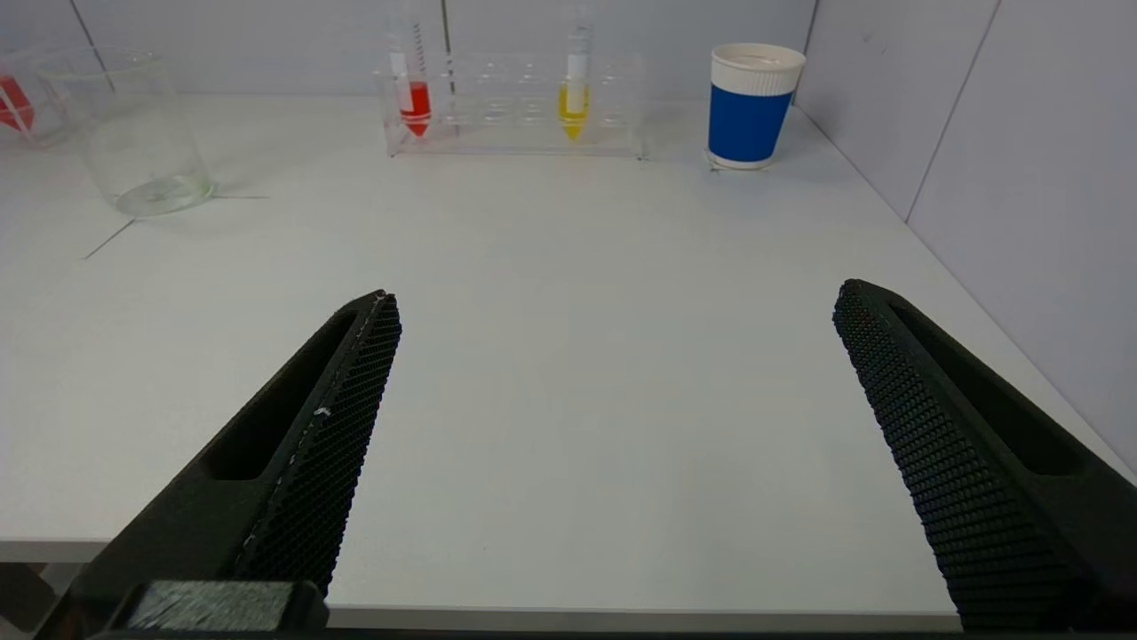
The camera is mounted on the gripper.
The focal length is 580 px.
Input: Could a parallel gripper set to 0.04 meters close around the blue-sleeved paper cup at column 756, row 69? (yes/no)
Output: No
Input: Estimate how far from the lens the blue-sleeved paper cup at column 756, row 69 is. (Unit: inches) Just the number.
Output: 18.0
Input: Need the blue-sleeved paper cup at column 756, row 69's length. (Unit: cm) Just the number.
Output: 10.9
